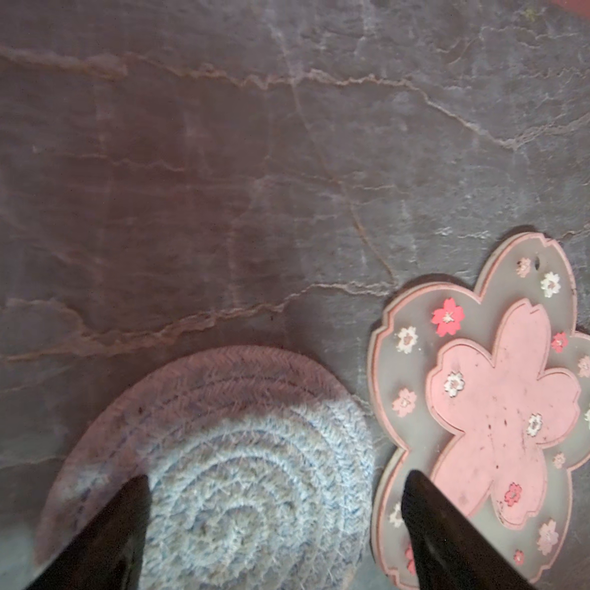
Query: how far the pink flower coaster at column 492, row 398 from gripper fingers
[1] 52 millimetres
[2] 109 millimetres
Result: [2] 109 millimetres
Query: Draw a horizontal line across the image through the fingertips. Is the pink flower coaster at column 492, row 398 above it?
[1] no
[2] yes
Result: [2] yes
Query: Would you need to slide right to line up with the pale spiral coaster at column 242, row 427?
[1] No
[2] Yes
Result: [1] No
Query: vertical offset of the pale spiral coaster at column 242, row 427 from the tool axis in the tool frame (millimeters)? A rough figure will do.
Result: 7 millimetres up
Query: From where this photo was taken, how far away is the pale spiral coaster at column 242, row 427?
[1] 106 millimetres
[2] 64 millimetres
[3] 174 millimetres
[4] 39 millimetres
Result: [1] 106 millimetres
